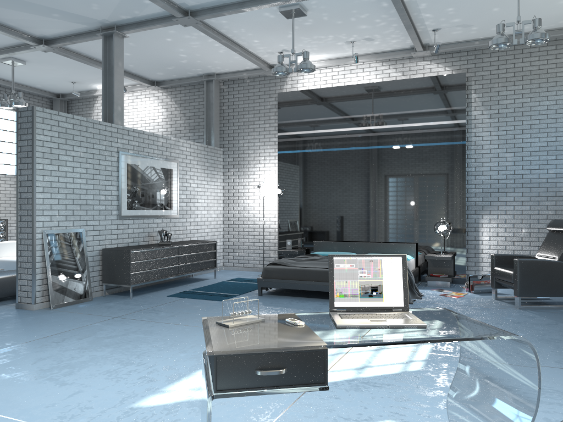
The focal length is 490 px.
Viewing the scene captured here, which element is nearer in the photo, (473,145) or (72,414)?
(72,414)

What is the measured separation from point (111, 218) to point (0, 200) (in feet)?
16.0

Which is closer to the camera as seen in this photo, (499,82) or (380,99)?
(499,82)

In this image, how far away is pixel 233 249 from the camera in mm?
9976

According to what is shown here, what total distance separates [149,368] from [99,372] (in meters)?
0.36

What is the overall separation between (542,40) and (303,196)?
475cm

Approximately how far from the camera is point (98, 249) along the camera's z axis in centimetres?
692

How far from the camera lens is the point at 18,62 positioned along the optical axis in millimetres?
8984

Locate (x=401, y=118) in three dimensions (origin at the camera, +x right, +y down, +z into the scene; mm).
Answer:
(2083, -1597, 8454)

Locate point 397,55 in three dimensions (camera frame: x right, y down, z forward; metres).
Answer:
(1.99, -2.67, 8.39)

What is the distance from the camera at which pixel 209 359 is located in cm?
210

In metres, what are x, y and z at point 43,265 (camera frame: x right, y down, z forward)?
(-2.97, 0.68, 6.09)

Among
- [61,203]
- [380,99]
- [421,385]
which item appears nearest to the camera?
[421,385]

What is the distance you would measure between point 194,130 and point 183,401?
7915mm

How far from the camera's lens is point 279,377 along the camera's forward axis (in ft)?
5.87

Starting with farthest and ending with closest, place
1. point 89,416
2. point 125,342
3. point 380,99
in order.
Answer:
point 380,99 → point 125,342 → point 89,416

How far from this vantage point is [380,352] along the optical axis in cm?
419

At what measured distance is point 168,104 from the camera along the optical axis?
34.9 feet

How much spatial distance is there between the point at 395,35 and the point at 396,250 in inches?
139

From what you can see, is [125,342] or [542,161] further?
[542,161]

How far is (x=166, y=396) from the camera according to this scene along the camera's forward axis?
10.5ft

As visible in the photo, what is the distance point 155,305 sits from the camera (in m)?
6.29

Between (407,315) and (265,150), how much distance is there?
769 centimetres
